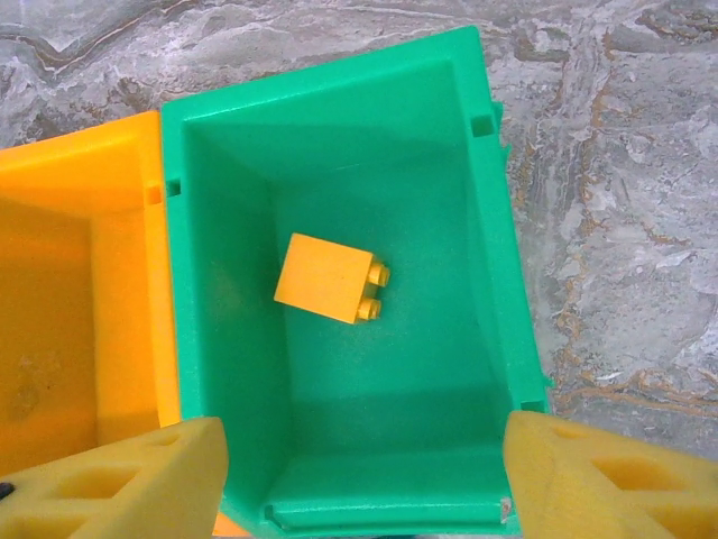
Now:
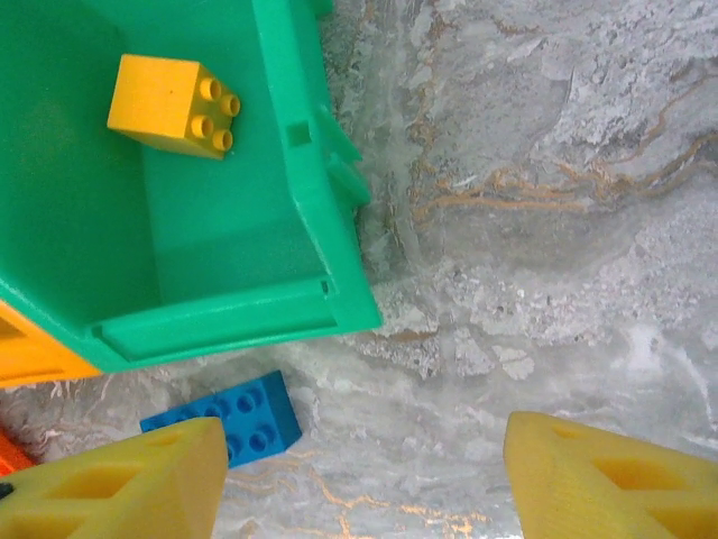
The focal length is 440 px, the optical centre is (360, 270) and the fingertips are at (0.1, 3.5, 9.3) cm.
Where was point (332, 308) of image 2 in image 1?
[508, 522]
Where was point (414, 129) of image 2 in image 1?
[560, 319]
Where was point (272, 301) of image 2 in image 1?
[447, 506]
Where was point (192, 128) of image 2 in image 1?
[360, 312]
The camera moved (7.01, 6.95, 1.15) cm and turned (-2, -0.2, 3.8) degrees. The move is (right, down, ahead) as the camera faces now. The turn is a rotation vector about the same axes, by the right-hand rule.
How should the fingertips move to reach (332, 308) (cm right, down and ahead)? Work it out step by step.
Same point in image 1: (508, 522)
Lens distortion: small
Without the rotation = (508, 522) rotated by (2, 0.2, -3.8) degrees = (523, 492)
Parallax in x = 523 - 332 = 191 px
Pixels from centre = 523 - 360 = 163 px
Depth = (focal length * move right - pixels from centre * move ahead) / parallax = (440 * 7.01 - 163 * 1.15) / 191 = (3084.4 - 187.45) / 191 = 2896.95 / 191 = 15.2 cm
Right of the camera = (x - centre x) * depth / focal length = (332 - 360) * 15.2 / 440 = -1.0 cm
Down from the camera = (y - centre y) * depth / focal length = (308 - 270) * 15.2 / 440 = 1.3 cm
From the fingertips = (right, down, depth) - fingertips = (-1.0, 1.3, 15.2) - (0.1, 3.5, 9.3) = (-1.1, -2.2, 5.9) cm
Is that point where the fingertips would close? no
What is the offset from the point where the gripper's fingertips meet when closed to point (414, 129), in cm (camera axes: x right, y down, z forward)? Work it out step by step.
Same point in image 1: (560, 319)
Lens distortion: small
Without the rotation = (560, 319) rotated by (2, 0.2, -3.8) degrees = (564, 290)
Parallax in y = 290 - 129 = 161 px
Pixels from centre = 290 - 270 = 20 px
Depth = (focal length * move down - pixels from centre * move ahead) / parallax = (440 * 6.95 - 20 * 1.15) / 161 = (3058 - 23) / 161 = 3035 / 161 = 18.9 cm
Right of the camera = (x - centre x) * depth / focal length = (414 - 360) * 18.9 / 440 = 2.3 cm
Down from the camera = (y - centre y) * depth / focal length = (129 - 270) * 18.9 / 440 = -6.1 cm
From the fingertips = (right, down, depth) - fingertips = (2.3, -6.1, 18.9) - (0.1, 3.5, 9.3) = (2.2, -9.6, 9.6) cm
Is that point where the fingertips would close? no
